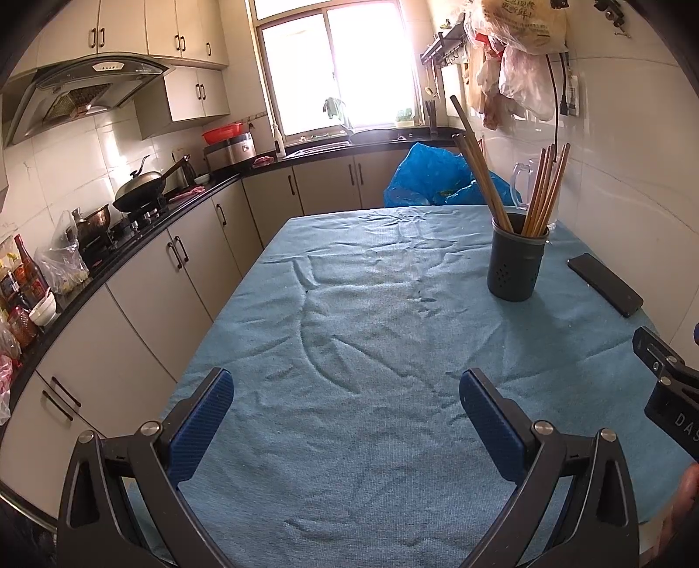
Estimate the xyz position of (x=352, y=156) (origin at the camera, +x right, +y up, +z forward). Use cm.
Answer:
(3.1, 77.8, 139.6)

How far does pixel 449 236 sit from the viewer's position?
48.9 centimetres

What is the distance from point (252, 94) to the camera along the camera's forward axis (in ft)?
5.24

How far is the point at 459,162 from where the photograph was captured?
2.587ft

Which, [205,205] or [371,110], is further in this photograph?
[371,110]

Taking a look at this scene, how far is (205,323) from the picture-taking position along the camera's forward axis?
1173 millimetres

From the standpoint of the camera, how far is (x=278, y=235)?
0.61 meters

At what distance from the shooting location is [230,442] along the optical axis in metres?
0.22

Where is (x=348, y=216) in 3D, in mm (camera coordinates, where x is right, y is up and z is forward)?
(3, 186, 641)

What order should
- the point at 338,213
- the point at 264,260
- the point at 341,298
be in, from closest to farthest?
the point at 341,298 → the point at 264,260 → the point at 338,213

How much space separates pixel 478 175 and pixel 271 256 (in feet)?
1.34

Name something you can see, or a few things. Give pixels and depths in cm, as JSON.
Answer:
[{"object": "counter", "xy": [371, 332], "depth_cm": 32.1}]

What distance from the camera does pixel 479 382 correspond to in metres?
0.09

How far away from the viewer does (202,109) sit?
1350 mm

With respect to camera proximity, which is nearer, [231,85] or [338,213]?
[338,213]

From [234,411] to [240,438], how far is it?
0.115 ft

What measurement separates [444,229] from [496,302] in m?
0.23

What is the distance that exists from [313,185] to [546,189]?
56.19 inches
